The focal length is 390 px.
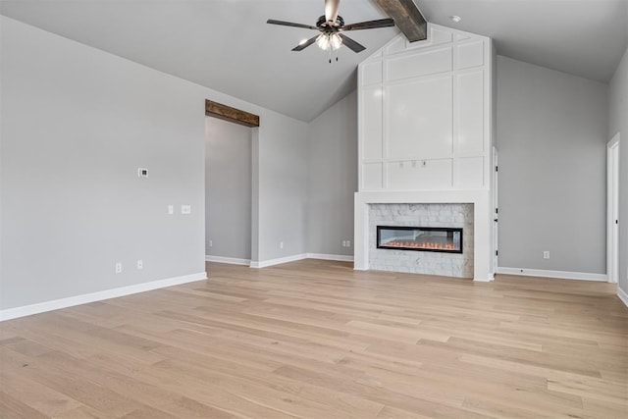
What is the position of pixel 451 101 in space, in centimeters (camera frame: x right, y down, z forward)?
(211, -165, 591)

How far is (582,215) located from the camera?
19.0 feet

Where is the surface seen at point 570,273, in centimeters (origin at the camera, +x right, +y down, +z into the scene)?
(389, 97, 586)

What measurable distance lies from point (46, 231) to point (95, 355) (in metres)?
1.90

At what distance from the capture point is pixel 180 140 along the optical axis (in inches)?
217

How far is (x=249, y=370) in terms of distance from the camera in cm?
252

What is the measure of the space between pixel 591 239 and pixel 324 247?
15.1ft

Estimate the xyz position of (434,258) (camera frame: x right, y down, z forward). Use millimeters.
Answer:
(1937, 791, 6230)

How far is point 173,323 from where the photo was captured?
358 cm

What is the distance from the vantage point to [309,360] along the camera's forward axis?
8.79ft

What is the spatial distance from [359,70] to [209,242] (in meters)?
4.46

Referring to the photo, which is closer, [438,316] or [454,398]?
[454,398]

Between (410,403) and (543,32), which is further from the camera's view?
(543,32)

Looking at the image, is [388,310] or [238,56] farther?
[238,56]

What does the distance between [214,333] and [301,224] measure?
4.98 metres

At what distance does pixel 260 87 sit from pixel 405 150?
8.55 ft

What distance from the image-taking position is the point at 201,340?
311cm

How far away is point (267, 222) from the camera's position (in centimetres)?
721

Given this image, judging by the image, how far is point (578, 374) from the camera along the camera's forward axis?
2.43m

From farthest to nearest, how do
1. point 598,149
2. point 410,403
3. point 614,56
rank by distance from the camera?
point 598,149, point 614,56, point 410,403

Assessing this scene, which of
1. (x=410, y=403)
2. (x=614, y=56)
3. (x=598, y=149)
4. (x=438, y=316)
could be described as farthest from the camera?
(x=598, y=149)

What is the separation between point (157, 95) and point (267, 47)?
1.67 metres

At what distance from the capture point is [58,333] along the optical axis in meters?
3.29
